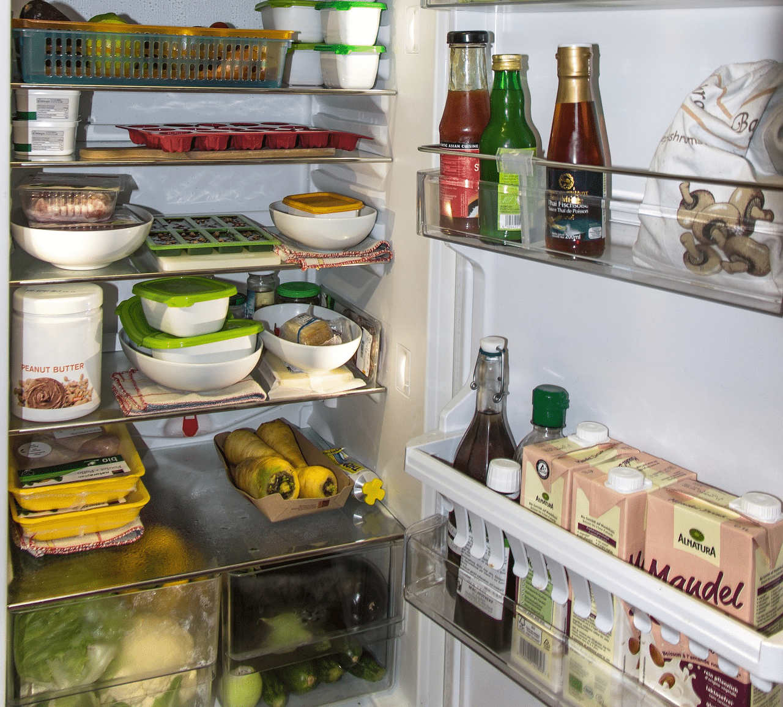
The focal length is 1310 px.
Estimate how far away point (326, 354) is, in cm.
171.2
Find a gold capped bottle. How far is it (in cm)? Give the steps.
Pixel: (575, 150)
Edge pixels: (574, 44), (577, 254)
Size in the image = √((577 − 574)² + (254 − 44)²) = 210 px
Physical size ≈ 19.0 cm
Depth = focal length × physical size / size in the image = 1310 × 19.0 / 210 = 118.5 cm
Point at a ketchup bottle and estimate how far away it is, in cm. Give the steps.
Pixel: (463, 129)
Edge pixels: (456, 229), (469, 30)
Size in the image = √((469 − 456)² + (229 − 30)²) = 199 px
Physical size ≈ 20.3 cm
Depth = focal length × physical size / size in the image = 1310 × 20.3 / 199 = 133.6 cm
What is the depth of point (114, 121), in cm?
184.2
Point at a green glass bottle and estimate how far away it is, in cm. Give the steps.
Pixel: (497, 140)
Edge pixels: (497, 239), (509, 54)
Size in the image = √((509 − 497)² + (239 − 54)²) = 185 px
Physical size ≈ 18.4 cm
Depth = focal length × physical size / size in the image = 1310 × 18.4 / 185 = 130.3 cm
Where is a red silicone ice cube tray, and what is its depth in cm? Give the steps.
Pixel: (237, 136)
Edge pixels: (117, 126), (371, 137)
Size in the image = √((371 − 117)² + (137 − 126)²) = 254 px
Physical size ≈ 31.4 cm
Depth = focal length × physical size / size in the image = 1310 × 31.4 / 254 = 161.9 cm
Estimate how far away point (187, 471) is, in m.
1.930
